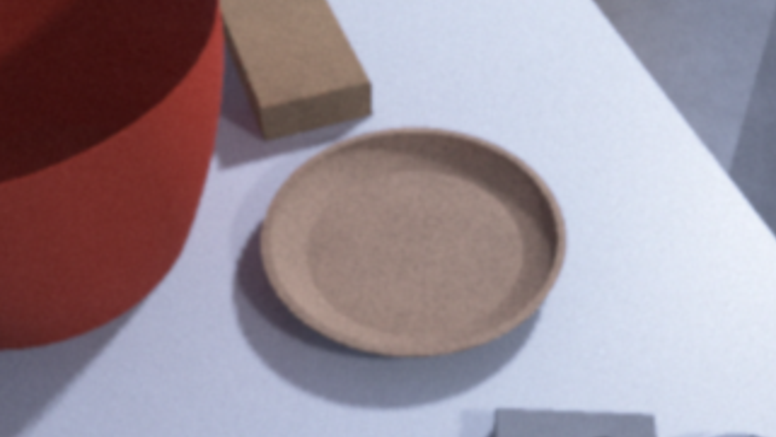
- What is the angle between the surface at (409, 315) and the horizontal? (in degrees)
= 0
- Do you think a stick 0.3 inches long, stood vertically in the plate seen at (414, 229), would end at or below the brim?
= yes
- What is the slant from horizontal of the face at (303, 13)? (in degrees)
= 0
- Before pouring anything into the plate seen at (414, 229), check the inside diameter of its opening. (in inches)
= 5.6
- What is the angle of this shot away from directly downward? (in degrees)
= 43
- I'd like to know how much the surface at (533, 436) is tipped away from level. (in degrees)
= 0
